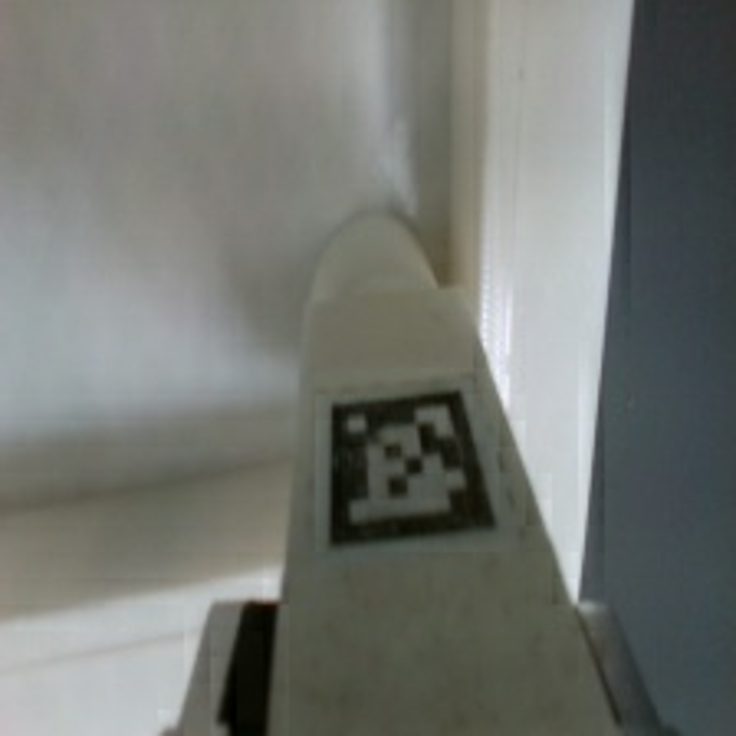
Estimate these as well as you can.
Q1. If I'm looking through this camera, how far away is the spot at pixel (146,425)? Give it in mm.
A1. 125 millimeters

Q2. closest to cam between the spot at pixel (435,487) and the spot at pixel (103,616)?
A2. the spot at pixel (435,487)

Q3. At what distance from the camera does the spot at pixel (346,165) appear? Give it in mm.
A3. 117 millimeters

